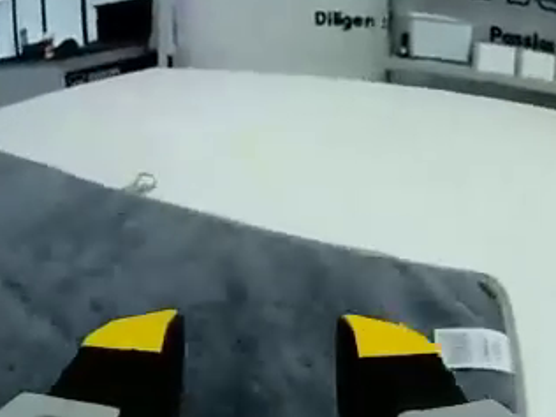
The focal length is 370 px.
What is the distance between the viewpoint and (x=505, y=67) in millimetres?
1694

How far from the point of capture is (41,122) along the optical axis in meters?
0.617

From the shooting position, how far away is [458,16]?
2079 millimetres

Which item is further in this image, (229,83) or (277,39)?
(277,39)

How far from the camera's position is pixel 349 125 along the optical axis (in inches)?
23.43

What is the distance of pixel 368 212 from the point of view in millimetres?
347

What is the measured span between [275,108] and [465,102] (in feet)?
1.519

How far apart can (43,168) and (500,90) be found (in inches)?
102.04

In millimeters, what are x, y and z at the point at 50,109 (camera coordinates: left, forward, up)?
(520, 712, 209)

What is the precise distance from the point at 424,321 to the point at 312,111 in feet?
1.718

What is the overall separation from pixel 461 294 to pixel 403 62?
6.667 ft

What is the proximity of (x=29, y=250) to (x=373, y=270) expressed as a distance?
276mm

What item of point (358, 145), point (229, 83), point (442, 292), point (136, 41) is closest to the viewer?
point (442, 292)

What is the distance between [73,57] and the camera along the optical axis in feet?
6.849

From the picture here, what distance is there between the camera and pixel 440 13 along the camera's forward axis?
6.945 ft

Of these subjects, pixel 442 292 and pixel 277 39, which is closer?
pixel 442 292

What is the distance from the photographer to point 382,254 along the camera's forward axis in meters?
0.280

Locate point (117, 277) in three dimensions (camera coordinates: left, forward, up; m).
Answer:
(0.114, 0.247, -0.053)

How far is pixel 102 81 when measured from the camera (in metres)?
1.000

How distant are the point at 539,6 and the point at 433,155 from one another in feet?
7.913

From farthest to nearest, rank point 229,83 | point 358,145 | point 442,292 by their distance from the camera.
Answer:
point 229,83
point 358,145
point 442,292

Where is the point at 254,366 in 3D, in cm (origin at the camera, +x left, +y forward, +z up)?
(1.1, 18.8, -8.6)

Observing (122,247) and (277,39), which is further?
(277,39)
